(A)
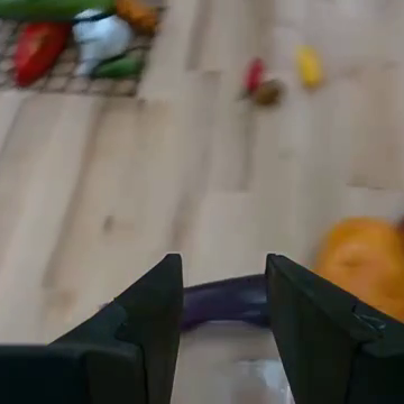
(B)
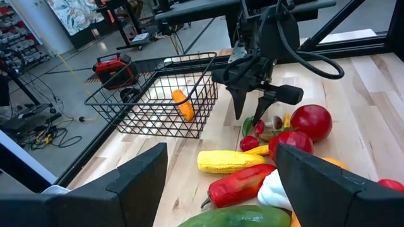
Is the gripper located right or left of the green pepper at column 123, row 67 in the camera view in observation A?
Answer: right
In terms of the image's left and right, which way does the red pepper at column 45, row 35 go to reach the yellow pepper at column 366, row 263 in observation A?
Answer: right
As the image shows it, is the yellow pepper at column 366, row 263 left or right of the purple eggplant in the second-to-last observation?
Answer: right
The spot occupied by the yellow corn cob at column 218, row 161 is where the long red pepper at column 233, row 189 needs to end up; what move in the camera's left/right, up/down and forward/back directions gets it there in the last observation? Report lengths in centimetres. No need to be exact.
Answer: left by 2 / up by 3 / forward by 4
